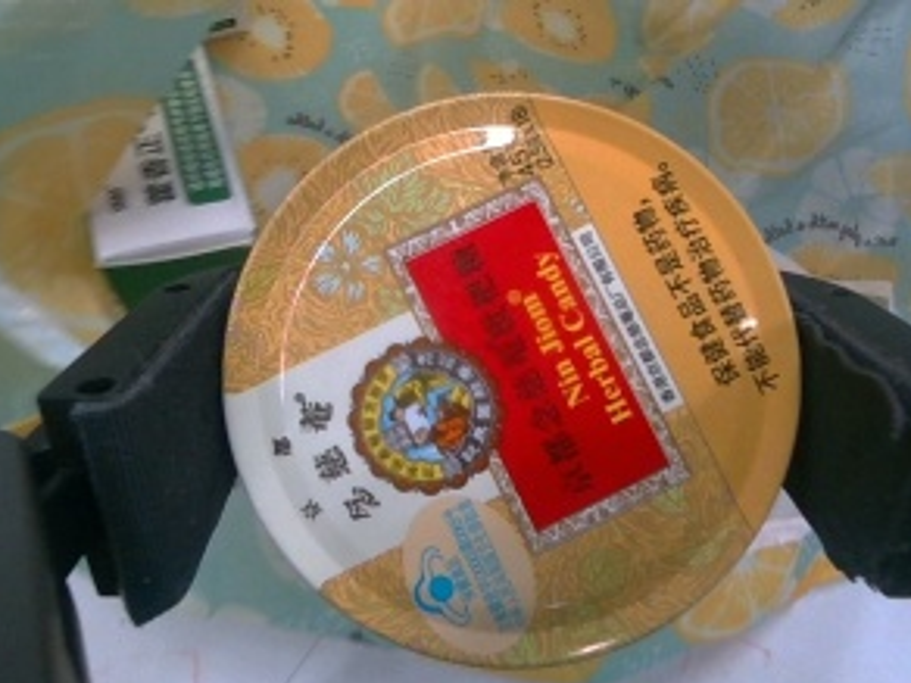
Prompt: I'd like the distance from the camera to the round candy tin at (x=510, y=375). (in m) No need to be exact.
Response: 0.08 m

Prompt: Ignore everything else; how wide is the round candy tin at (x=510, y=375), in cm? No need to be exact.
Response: 7 cm

